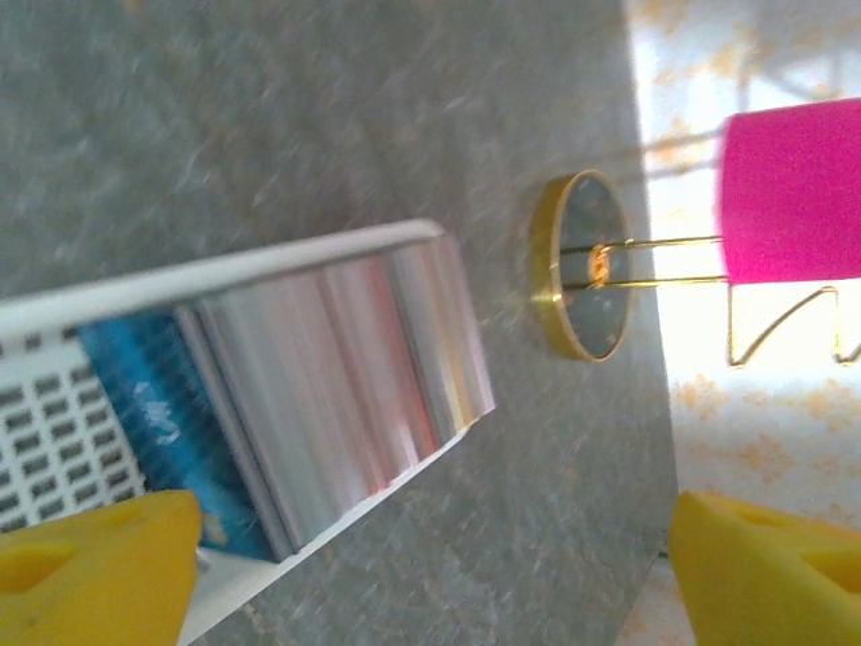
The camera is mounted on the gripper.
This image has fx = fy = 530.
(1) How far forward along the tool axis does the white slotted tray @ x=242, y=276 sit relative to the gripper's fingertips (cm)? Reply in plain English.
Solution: The approach-axis offset between the TCP and the white slotted tray @ x=242, y=276 is 9.0 centimeters.
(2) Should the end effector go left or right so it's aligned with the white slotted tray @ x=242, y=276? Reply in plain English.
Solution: With respect to the fingers, the white slotted tray @ x=242, y=276 is located on the left.
